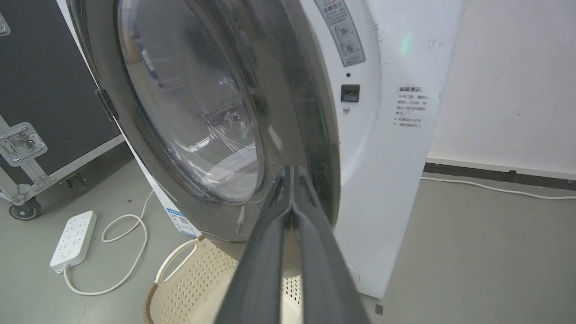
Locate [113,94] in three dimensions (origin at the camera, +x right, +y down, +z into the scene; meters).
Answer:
(-0.313, -0.120, 0.392)

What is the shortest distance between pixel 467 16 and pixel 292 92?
73.1cm

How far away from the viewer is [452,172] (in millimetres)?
790

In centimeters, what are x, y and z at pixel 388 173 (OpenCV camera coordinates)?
(13.8, 1.8, 29.5)

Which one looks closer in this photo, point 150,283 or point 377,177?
point 377,177

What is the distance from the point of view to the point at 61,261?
658 millimetres

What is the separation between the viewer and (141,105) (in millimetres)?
390

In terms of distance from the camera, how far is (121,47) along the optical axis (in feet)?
1.083

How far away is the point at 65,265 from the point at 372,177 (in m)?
0.945

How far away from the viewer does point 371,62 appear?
9.60 inches

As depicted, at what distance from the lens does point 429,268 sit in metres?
0.549

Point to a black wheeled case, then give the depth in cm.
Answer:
(41, 90), 77.4 cm

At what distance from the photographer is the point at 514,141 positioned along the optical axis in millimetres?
664

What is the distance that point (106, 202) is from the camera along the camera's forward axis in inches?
36.97

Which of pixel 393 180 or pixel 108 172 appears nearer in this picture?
pixel 393 180

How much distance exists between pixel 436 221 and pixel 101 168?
157.8cm

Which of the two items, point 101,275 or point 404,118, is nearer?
point 404,118

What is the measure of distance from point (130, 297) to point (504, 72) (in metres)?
1.201
